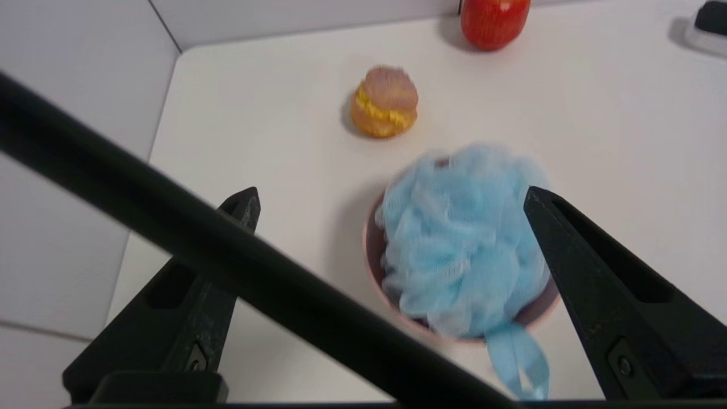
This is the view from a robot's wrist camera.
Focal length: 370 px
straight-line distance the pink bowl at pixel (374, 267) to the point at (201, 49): 18 inches
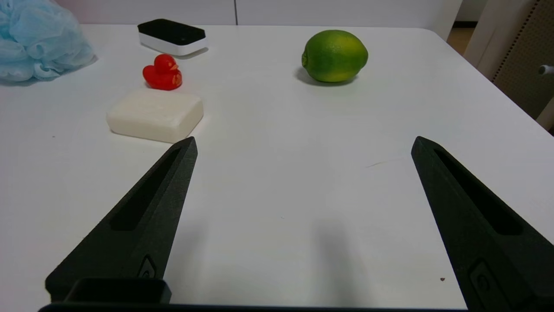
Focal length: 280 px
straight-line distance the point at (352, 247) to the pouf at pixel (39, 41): 18 inches
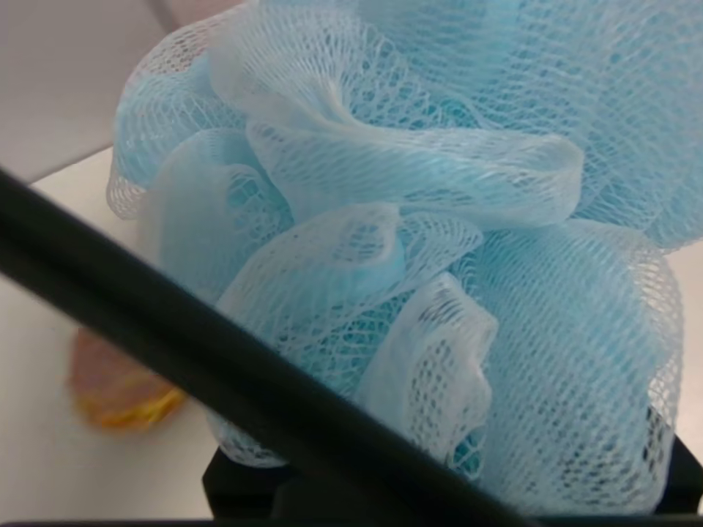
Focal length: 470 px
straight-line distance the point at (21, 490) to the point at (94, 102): 11 inches
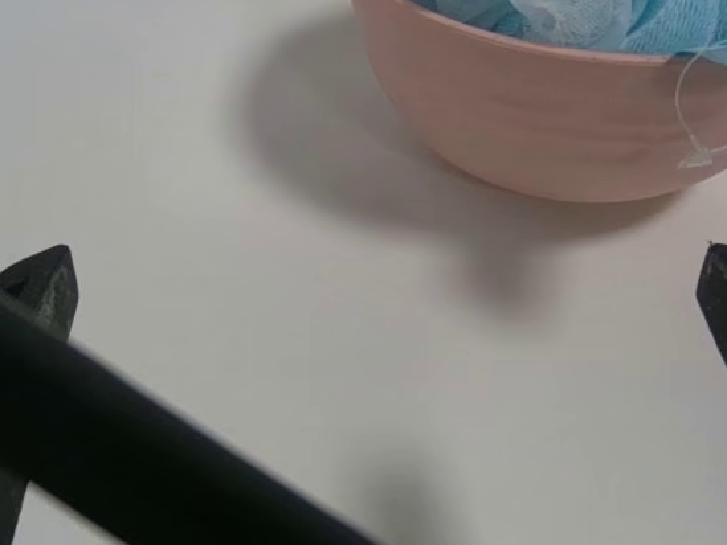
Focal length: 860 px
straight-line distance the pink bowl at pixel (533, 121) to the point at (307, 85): 5 inches
